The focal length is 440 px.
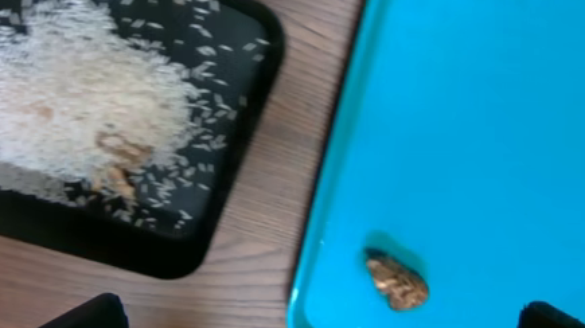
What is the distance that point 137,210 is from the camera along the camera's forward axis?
31.2cm

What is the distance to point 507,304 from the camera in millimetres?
372

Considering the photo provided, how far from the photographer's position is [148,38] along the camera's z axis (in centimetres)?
27.6

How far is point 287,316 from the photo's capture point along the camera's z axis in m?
0.339

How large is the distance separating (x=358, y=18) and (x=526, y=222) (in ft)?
0.711

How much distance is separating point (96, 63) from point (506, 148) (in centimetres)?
29.3

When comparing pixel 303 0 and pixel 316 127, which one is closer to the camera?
pixel 303 0

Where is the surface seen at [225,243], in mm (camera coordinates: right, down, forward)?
(-49, 60, 330)

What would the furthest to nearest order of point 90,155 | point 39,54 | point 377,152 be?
point 377,152
point 90,155
point 39,54

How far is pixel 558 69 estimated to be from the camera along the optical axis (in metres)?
0.307

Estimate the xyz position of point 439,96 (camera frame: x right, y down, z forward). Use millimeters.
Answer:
(105, -49, 306)

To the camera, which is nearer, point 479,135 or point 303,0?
point 303,0

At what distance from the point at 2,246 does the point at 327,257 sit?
230mm

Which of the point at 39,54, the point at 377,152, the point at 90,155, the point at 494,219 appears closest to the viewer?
the point at 39,54

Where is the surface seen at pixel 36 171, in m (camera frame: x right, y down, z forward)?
(-0.166, 0.005, 0.296)

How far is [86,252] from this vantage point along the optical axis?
0.978 feet

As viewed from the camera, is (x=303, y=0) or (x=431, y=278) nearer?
(x=303, y=0)

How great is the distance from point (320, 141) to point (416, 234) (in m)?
0.110

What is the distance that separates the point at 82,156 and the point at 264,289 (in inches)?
6.42

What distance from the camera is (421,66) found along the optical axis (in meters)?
0.299

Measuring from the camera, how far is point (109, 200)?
30.7cm

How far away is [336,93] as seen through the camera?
301 millimetres

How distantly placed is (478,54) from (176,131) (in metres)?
0.214
